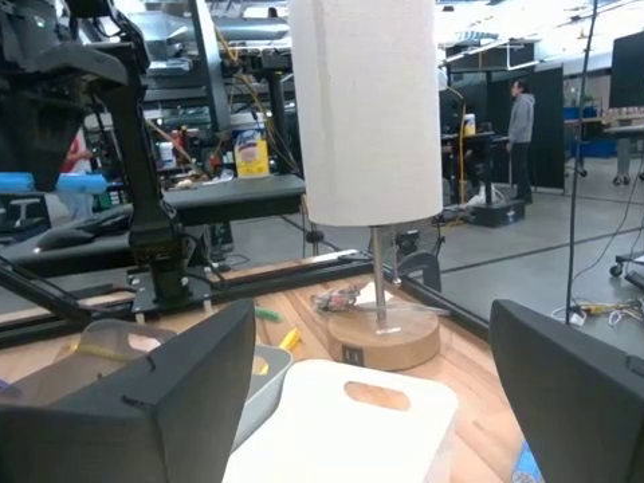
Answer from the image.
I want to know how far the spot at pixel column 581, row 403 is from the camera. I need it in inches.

About 3 inches.

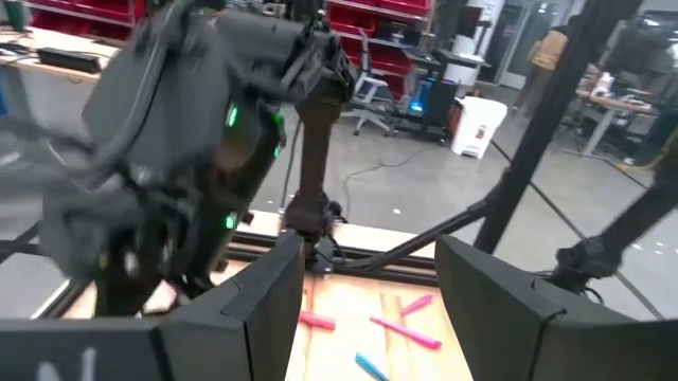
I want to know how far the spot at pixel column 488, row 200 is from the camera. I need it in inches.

About 25 inches.

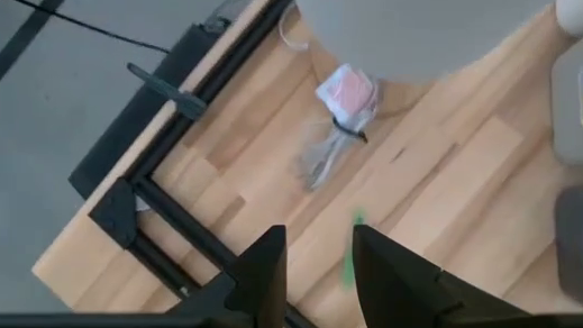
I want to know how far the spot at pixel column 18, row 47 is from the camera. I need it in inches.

About 54 inches.

